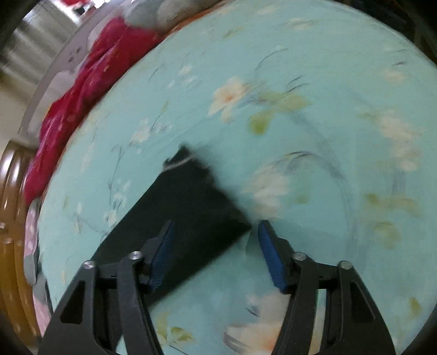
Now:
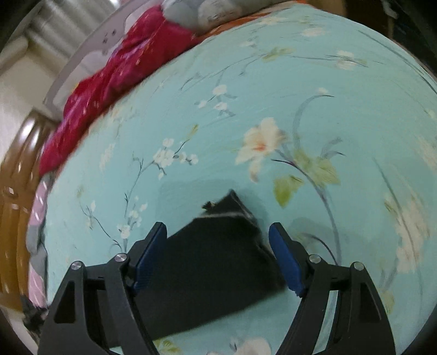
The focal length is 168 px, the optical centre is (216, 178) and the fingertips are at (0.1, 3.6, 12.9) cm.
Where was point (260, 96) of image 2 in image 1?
[223, 64]
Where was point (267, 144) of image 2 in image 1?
[234, 95]
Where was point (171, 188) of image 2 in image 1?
[151, 157]
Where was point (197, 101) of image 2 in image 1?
[165, 84]
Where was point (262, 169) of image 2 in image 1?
[234, 113]
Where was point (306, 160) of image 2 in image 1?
[274, 96]
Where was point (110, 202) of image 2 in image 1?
[94, 196]
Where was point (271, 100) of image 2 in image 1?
[232, 64]
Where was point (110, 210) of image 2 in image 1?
[95, 204]
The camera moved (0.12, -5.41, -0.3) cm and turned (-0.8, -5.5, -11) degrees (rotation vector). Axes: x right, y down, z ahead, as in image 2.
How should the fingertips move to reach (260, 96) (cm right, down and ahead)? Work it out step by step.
Match in image 1: (223, 64)
Lens distortion: too large to triangulate
Depth by eye ≈ 20.4 cm
Right of the camera ≈ 6.0 cm
Down from the camera ≈ -11.2 cm
Offset = (right, down, depth) - fingertips = (6.0, -11.2, 20.4) - (0.1, 3.6, 12.9) = (5.9, -14.8, 7.5) cm
Would closing now pinch that exact spot? no
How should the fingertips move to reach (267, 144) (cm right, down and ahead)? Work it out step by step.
Match in image 1: (234, 95)
Lens distortion: too large to triangulate
Depth by eye ≈ 17.1 cm
Right of the camera ≈ 5.4 cm
Down from the camera ≈ -3.6 cm
Offset = (right, down, depth) - fingertips = (5.4, -3.6, 17.1) - (0.1, 3.6, 12.9) = (5.3, -7.2, 4.2) cm
Would closing now pinch that exact spot? no
